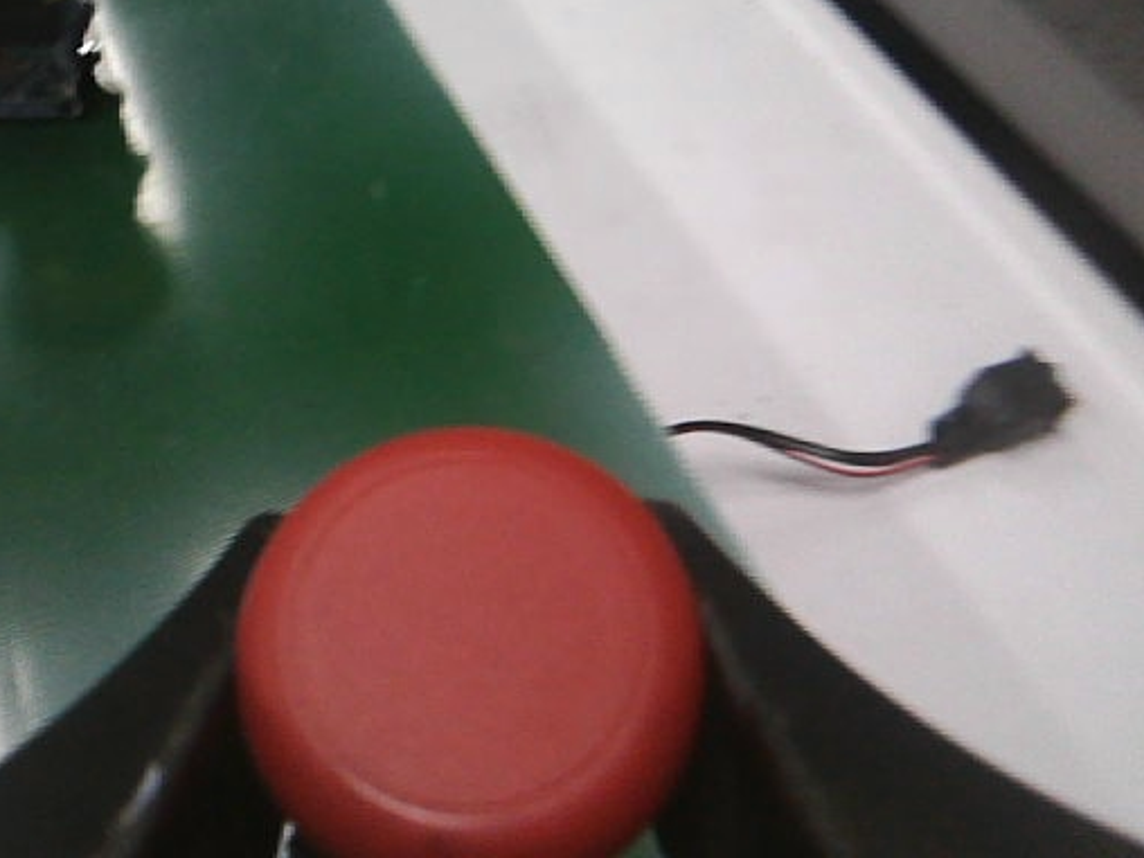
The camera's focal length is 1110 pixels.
**A robot ignoring depth compares the image sizes of the red button at (469, 633) and the small black plug at (1014, 401). Would it underestimate or overestimate the true size of the red button at (469, 633) relative to the small black plug at (1014, 401)?**
overestimate

**Were the red button at (469, 633) and the small black plug at (1014, 401) swapped, would the camera then see the small black plug at (1014, 401) to the right or left of the red button at (469, 633)?**
left

**With left and right reversed by mistake, which of the red button at (469, 633) or the small black plug at (1014, 401) would be picked as 'the one on the right'?**
the red button

